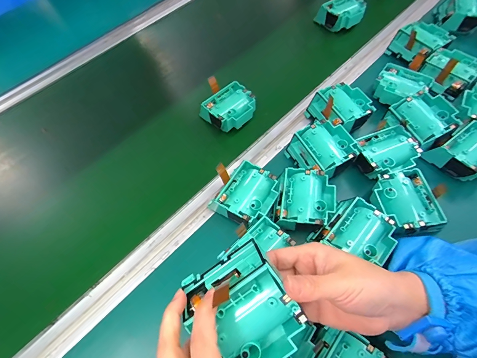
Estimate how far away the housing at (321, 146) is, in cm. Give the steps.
Edges: (298, 130), (342, 170)
True size ≈ 8.4 cm
Apparent size = √((342 - 298)² + (170 - 130)²) = 59 px
Focal length ≈ 280 px
Depth = focal length × true size / apparent size = 280 × 8.4 / 59 = 39.9 cm
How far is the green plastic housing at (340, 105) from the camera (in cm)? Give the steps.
Edges: (313, 97), (370, 116)
True size ≈ 9.4 cm
Apparent size = √((370 - 313)² + (116 - 97)²) = 60 px
Depth = focal length × true size / apparent size = 280 × 9.4 / 60 = 43.9 cm
